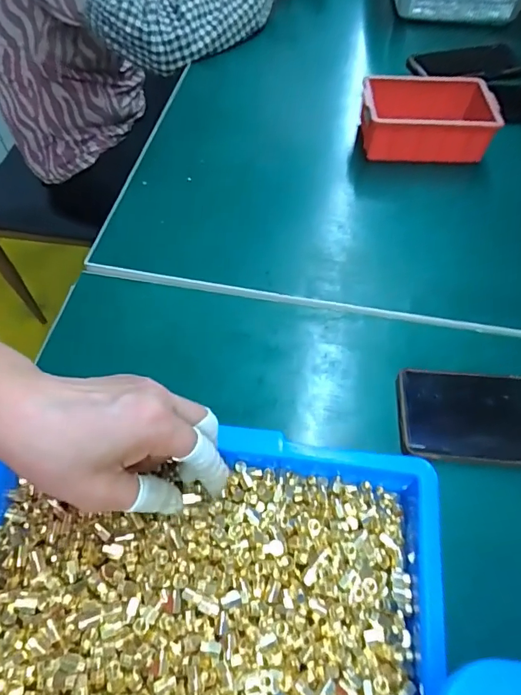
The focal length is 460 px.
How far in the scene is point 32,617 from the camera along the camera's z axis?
260mm

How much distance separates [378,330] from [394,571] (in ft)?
0.671

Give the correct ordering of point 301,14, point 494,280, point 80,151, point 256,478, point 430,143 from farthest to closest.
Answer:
point 80,151
point 301,14
point 494,280
point 430,143
point 256,478

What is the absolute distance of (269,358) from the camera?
398 mm

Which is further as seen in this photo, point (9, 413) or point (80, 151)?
point (80, 151)

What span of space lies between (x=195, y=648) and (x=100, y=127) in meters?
0.962

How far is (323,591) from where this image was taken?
0.903 ft

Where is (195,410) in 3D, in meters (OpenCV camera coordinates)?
(-0.039, 0.038, 0.276)

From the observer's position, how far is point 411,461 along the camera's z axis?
0.989 ft

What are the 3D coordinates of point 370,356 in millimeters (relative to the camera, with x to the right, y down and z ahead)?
(97, 8, 402)

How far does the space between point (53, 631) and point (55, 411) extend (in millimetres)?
129

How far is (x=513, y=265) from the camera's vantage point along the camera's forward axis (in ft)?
2.113

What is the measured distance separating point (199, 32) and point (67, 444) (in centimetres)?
66.7

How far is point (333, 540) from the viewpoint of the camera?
29.3 centimetres

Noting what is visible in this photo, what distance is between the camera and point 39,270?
1330mm

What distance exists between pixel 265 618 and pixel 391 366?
219mm

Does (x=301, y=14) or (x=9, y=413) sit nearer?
(x=9, y=413)

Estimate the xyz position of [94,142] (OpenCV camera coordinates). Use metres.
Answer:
(-0.341, -0.422, 0.944)

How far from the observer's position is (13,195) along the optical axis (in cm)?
101.8

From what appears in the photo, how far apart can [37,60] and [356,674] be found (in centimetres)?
96.4

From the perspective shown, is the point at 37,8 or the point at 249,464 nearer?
the point at 249,464

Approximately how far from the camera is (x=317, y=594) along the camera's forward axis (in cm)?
27.5

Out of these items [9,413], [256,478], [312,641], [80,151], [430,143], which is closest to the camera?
[9,413]
